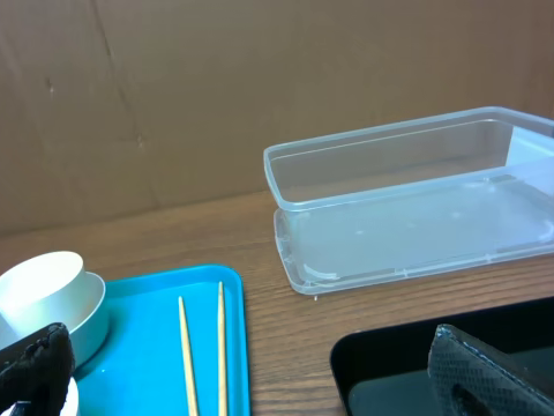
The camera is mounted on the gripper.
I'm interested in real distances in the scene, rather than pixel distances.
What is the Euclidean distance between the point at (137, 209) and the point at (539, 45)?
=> 26.7 in
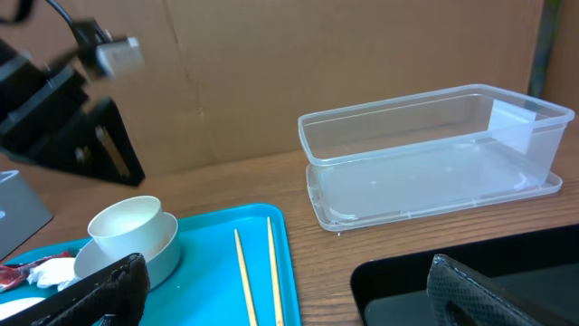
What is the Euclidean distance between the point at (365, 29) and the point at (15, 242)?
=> 27.7 in
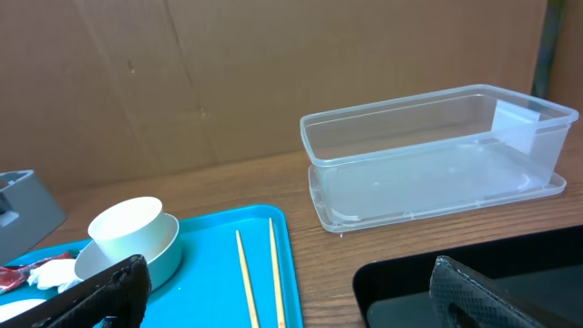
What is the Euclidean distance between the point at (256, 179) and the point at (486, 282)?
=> 19.4 in
